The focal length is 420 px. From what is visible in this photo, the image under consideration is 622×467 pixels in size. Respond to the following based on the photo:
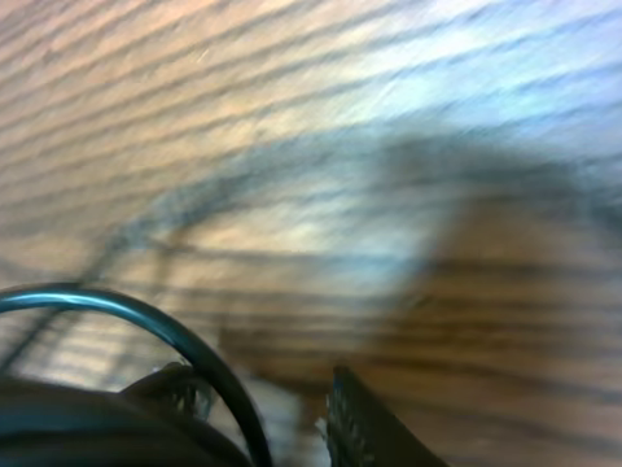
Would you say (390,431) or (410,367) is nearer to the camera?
(390,431)

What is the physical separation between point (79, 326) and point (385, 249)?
9.8 centimetres

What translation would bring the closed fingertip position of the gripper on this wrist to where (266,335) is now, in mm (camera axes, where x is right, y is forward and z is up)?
(-1, 11, 9)

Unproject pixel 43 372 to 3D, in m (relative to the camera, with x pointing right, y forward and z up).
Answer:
(-0.091, 0.133, -0.047)

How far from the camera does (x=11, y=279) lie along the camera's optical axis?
0.136 meters

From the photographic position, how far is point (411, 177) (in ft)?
0.306

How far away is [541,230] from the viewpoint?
8.6cm

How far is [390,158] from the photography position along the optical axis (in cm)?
9.4

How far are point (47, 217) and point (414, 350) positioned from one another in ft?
0.388

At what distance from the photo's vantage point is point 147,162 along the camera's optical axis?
0.115 m

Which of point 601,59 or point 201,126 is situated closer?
point 601,59

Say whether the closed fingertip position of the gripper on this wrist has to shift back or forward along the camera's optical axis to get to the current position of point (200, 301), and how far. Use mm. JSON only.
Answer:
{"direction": "forward", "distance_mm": 17}

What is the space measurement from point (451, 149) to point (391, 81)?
0.065 ft

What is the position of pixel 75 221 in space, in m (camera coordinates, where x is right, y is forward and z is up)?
(-0.074, 0.125, 0.004)

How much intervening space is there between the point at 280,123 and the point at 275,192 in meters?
0.017

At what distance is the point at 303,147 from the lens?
101 mm

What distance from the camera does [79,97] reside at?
123mm

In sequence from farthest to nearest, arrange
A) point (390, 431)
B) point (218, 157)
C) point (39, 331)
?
point (39, 331) → point (218, 157) → point (390, 431)

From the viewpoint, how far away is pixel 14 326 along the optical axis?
0.136 m

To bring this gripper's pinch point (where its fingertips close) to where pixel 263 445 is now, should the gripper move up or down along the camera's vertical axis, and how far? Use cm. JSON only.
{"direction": "down", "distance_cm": 1.8}

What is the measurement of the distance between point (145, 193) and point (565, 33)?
0.104 metres

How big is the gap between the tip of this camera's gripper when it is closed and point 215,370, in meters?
0.016

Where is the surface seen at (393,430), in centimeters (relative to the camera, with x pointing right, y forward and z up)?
(1.3, 6.6, -3.0)

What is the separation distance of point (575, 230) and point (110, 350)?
0.123 m

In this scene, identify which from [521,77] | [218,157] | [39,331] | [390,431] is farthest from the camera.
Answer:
[39,331]

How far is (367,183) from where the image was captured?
0.316 ft
